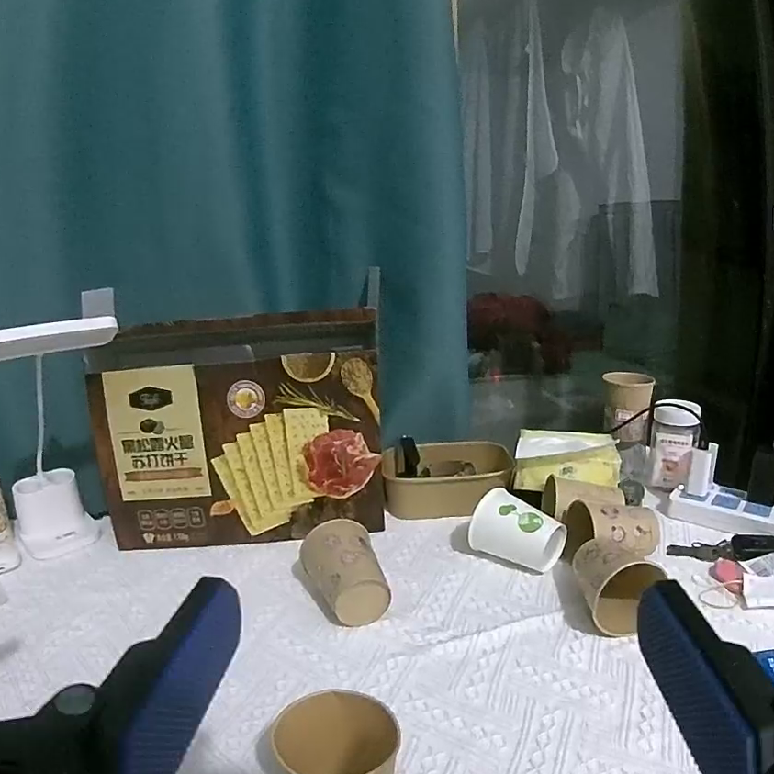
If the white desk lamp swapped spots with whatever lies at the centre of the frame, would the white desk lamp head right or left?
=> right
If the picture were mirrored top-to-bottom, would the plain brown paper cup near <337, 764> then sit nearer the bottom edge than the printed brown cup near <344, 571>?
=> no
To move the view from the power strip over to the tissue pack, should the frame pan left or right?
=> left
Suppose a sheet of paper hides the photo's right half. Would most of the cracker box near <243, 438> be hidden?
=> no
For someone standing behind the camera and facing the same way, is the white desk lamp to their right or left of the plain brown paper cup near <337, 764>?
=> left
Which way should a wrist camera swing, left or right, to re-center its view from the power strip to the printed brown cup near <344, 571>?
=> left
